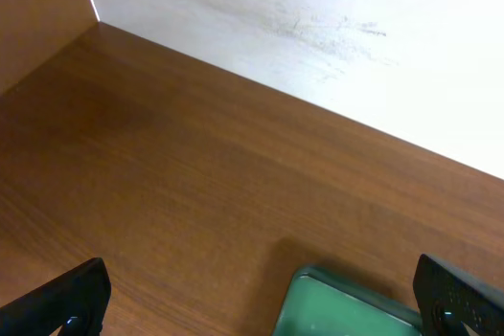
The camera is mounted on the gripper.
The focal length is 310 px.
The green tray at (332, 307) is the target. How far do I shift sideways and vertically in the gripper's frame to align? right by 0.086 m, then down by 0.261 m
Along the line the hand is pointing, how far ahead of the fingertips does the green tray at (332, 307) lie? 0.200 m
